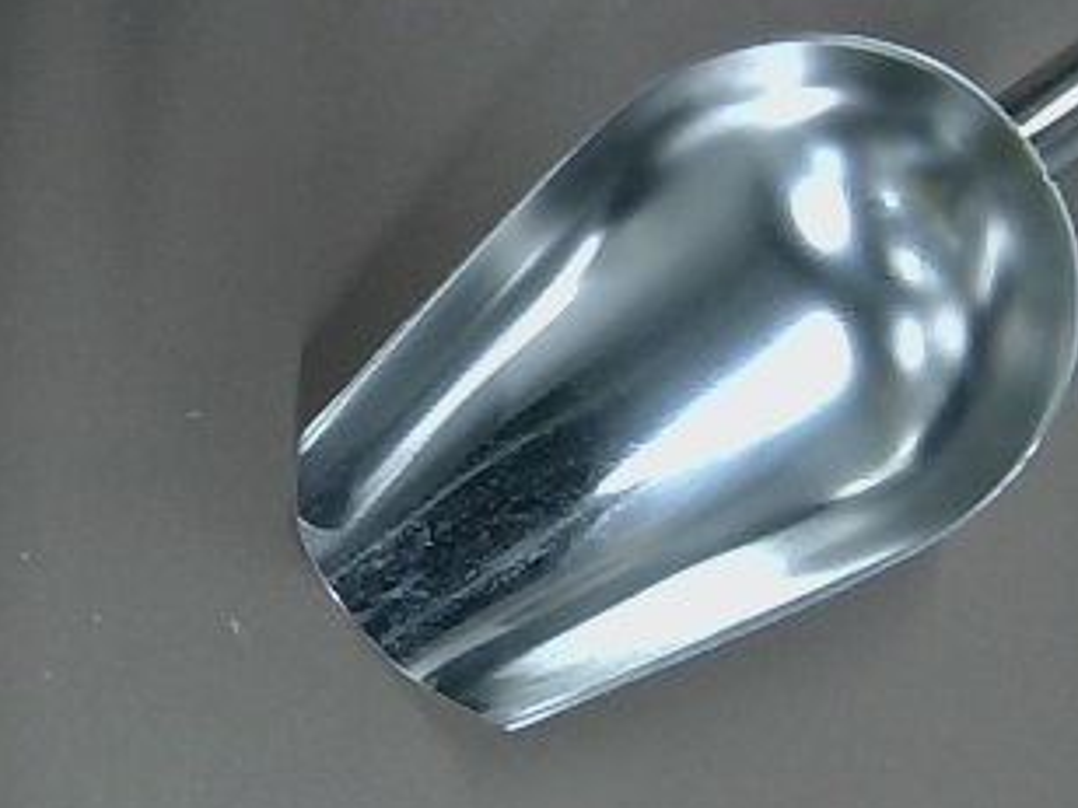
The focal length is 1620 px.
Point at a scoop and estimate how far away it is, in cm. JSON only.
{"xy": [712, 424], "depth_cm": 30.3}
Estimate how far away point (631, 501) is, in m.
0.304
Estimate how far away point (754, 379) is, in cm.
30.3
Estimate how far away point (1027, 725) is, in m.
0.336
